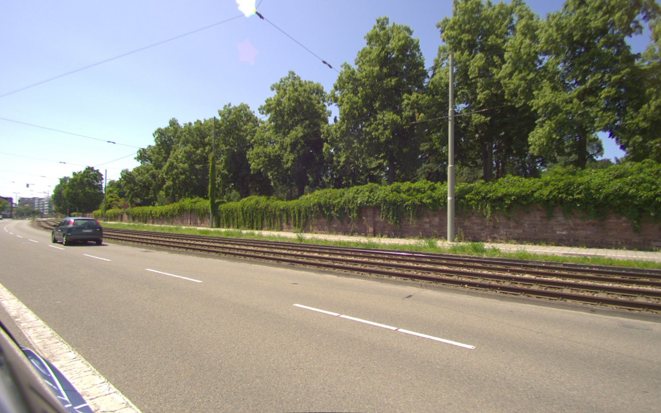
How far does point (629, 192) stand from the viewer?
46.1 feet

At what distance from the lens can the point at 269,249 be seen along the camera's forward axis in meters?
14.7

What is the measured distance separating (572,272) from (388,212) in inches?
491

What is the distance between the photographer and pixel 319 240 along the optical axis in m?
18.1

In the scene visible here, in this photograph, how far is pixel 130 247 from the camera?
50.6ft

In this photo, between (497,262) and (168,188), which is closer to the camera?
(497,262)

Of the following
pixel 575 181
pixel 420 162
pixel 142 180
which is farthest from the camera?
pixel 142 180

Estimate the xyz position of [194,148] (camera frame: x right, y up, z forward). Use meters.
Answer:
(-18.88, 8.00, 49.51)

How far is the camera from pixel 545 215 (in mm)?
16253

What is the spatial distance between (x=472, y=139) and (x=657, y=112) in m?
12.9

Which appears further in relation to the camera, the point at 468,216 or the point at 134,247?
the point at 468,216

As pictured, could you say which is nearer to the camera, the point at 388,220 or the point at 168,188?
the point at 388,220

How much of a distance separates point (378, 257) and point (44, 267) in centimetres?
979

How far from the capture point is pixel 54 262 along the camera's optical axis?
9.69 metres

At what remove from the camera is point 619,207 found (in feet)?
47.5

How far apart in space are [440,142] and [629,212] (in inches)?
588

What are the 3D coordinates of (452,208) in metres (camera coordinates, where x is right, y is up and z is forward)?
(6.81, -0.16, 18.36)

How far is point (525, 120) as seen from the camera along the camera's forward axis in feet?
71.3

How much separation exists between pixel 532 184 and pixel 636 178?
3625 millimetres

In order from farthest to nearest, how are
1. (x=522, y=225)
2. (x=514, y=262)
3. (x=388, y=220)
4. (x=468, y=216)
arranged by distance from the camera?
(x=388, y=220)
(x=468, y=216)
(x=522, y=225)
(x=514, y=262)

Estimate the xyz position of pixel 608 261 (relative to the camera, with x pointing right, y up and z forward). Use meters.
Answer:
(8.63, -1.67, 10.49)

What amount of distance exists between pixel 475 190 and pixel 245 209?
21891 millimetres

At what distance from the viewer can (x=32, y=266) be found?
8952 mm
